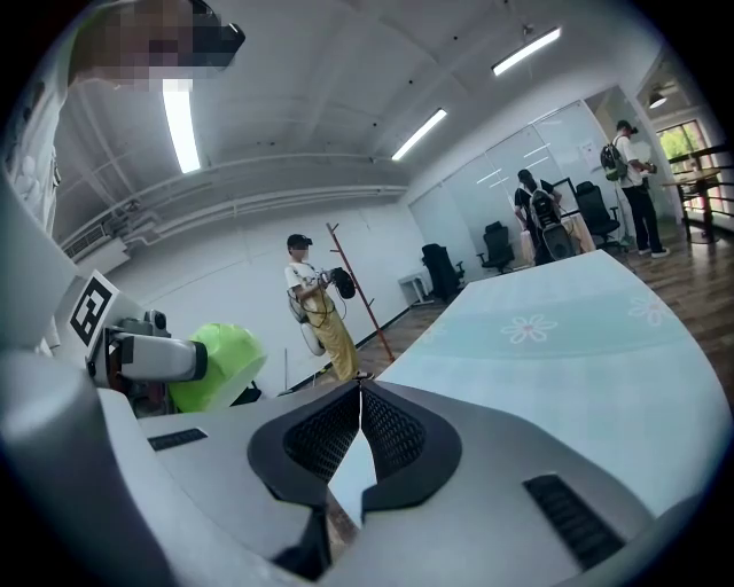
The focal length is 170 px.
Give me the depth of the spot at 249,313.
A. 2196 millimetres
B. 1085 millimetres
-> A.
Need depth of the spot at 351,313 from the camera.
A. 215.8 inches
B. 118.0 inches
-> B.
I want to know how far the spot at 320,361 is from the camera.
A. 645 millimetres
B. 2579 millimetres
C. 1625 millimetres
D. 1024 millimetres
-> B.
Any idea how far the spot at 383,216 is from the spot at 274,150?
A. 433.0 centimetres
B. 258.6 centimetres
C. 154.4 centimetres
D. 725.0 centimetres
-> B.
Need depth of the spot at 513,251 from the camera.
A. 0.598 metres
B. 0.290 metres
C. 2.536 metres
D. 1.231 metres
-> C.
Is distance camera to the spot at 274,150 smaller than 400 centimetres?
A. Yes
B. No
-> A.
